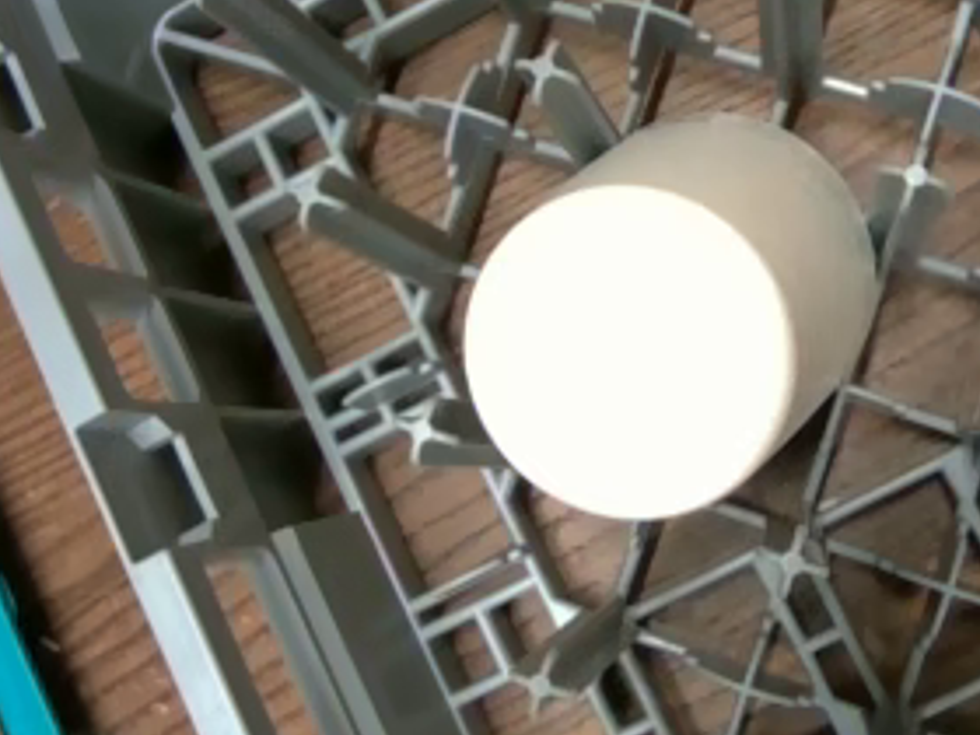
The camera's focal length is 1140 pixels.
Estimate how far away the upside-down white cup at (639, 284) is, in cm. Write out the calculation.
True size ≈ 5.6 cm
Edges: (551, 196), (791, 436)
Size in the image = √((791 - 551)² + (436 - 196)²) = 339 px
Distance from the camera = focal length × true size / size in the image = 1140 × 5.6 / 339 = 18.8 cm
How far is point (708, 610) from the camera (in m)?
0.295
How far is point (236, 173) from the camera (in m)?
0.317
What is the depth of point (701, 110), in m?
0.303
